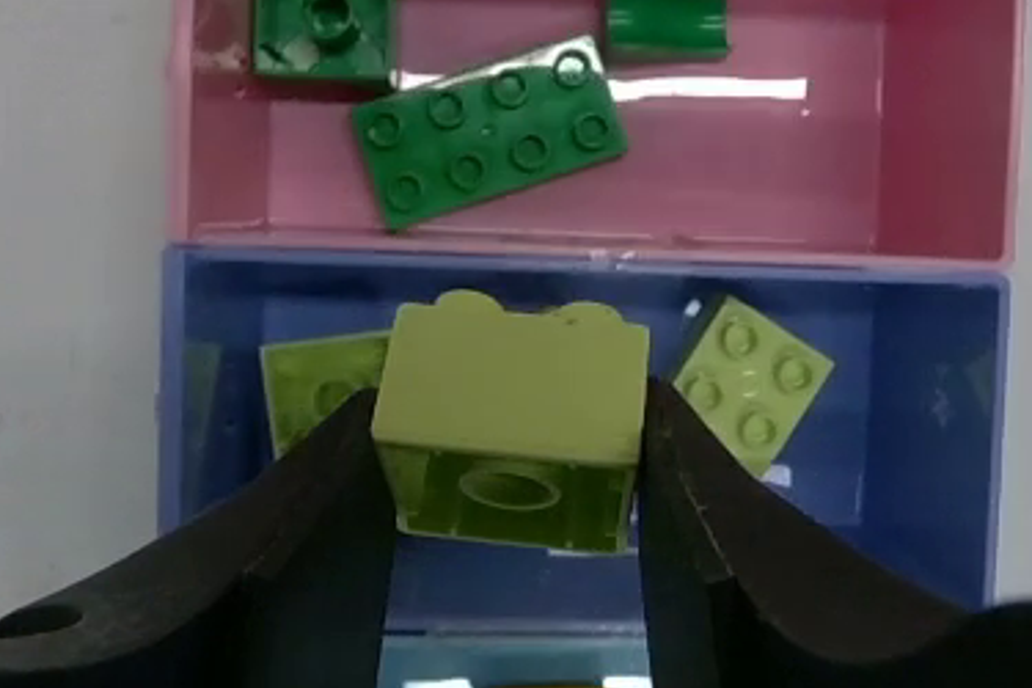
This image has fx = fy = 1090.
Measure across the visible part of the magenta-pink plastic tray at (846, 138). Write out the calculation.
Physical size ≈ 16.5 cm
Edge pixels: (176, 46), (1017, 80)
Size in the image = √((1017 − 176)² + (80 − 46)²) = 842 px
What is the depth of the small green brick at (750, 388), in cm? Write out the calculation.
Physical size ≈ 3.1 cm
Edge pixels: (691, 349), (797, 419)
Size in the image = √((797 − 691)² + (419 − 349)²) = 127 px
Distance = focal length × physical size ÷ size in the image = 1090 × 3.1 ÷ 127 = 26.6 cm
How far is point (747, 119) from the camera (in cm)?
28.2
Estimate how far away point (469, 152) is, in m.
0.264
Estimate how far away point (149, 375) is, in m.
0.276
